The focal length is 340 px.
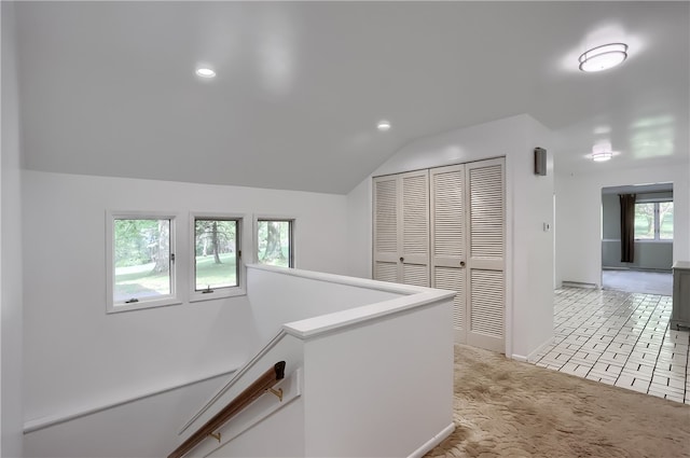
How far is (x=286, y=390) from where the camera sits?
4.94ft

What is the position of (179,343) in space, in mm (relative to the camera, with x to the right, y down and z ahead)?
(-1827, 1262, 3746)

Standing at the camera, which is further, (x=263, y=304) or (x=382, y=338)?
(x=263, y=304)

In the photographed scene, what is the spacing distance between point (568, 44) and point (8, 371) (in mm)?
3703

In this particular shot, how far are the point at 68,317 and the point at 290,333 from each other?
286 centimetres

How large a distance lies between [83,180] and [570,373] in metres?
4.94

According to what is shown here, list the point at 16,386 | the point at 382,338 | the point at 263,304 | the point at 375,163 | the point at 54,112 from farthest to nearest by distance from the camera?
1. the point at 375,163
2. the point at 263,304
3. the point at 54,112
4. the point at 16,386
5. the point at 382,338

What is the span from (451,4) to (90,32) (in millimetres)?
2123

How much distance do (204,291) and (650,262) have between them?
38.7ft

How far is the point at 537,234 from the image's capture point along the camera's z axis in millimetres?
3652

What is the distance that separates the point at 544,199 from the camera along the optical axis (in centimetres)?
380

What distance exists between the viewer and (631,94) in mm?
3098

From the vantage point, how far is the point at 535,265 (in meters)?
3.63

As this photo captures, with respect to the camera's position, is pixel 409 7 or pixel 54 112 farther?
pixel 54 112

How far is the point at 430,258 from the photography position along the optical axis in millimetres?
4301

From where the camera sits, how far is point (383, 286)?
2.43 m

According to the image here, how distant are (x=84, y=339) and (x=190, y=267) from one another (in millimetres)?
1133

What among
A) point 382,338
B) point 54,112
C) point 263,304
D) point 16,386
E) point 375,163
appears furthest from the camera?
point 375,163

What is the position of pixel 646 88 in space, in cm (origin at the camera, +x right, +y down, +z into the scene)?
(264, -123, 298)

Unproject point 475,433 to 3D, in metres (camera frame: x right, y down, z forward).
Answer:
(0.88, 1.38, 2.29)

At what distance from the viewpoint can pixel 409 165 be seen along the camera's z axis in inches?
179

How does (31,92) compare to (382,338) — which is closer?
(382,338)

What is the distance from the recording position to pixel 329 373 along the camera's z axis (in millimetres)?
1515
